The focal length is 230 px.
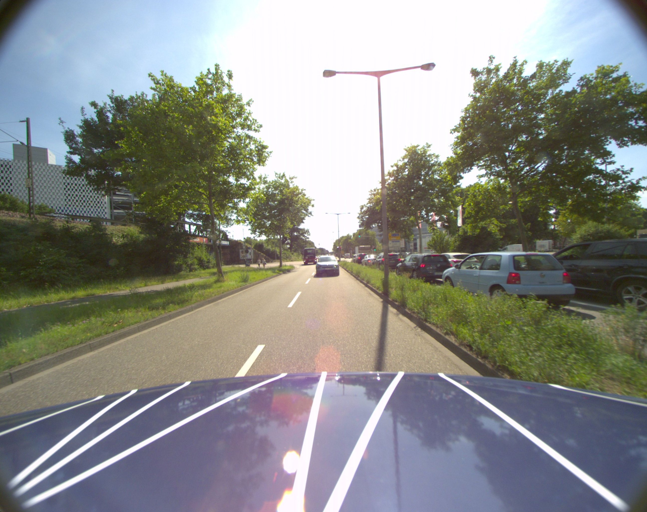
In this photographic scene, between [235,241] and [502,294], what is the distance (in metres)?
62.7

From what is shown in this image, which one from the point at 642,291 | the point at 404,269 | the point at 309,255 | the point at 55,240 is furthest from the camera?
the point at 309,255

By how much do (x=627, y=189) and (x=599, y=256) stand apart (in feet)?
29.3

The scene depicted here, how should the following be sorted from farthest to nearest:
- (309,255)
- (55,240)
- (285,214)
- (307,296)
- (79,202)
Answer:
(79,202) > (309,255) > (285,214) > (55,240) > (307,296)

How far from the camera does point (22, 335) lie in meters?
5.09

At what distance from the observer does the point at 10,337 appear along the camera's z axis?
4.95 m

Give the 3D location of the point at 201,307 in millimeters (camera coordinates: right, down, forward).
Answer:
(-4102, 1631, 7539)

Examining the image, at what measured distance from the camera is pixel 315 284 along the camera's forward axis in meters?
13.0

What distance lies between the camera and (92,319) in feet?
19.8

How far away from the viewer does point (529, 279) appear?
5.39m

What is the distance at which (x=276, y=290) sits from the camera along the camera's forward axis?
38.2 ft

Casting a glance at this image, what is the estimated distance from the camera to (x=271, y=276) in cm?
1804

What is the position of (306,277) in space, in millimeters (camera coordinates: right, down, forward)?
(-1430, 1485, 17491)

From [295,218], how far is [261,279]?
14721 mm

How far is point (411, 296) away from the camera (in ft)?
21.2

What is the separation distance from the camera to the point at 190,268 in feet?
88.4

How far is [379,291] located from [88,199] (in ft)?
303

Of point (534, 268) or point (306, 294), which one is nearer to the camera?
point (534, 268)

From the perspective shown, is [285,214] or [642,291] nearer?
[642,291]

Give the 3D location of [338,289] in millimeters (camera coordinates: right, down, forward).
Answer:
(666, 1496, 11041)

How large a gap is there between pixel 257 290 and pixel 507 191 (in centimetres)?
1778

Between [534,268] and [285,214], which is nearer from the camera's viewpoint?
[534,268]

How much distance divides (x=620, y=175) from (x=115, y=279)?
104ft
